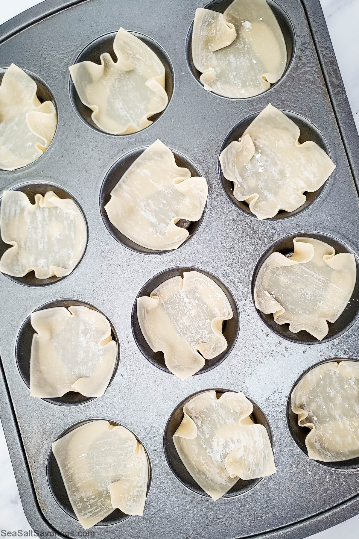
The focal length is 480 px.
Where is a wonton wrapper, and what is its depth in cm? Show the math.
Pixel: (274, 165)
Edges: (226, 148), (323, 182)
Span in the image = √((323 − 226)² + (182 − 148)²) = 103 px
True span ≈ 6.6 cm
Depth = focal length × true span / span in the image = 480 × 6.6 / 103 = 30.8 cm
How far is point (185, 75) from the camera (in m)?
0.30
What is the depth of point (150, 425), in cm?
31.0
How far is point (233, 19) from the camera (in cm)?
30.7
